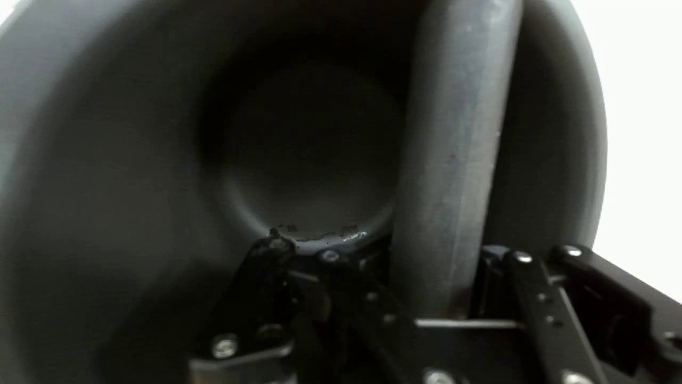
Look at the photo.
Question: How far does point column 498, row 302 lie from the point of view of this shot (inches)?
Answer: 5.1

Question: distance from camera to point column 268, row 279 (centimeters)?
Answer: 11.0

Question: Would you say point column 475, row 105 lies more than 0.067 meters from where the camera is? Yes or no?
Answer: Yes

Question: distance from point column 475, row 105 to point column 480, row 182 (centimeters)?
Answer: 2.2

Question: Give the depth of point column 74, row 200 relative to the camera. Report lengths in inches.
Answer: 4.4

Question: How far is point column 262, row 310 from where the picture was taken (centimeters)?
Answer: 9.7

